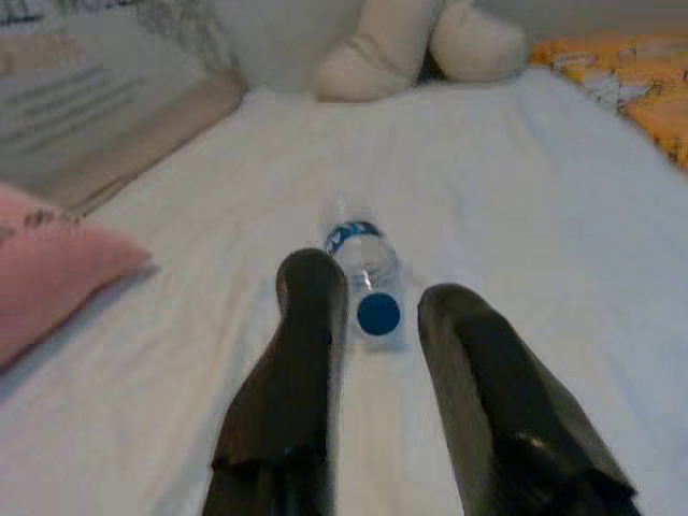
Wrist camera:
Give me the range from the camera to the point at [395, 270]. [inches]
It's roughly 14.0 inches from the lens.
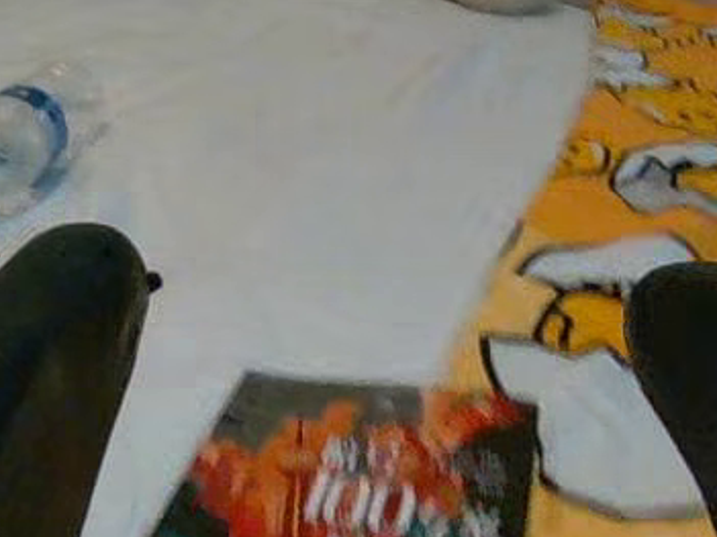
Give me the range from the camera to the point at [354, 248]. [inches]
It's roughly 20.8 inches from the lens.
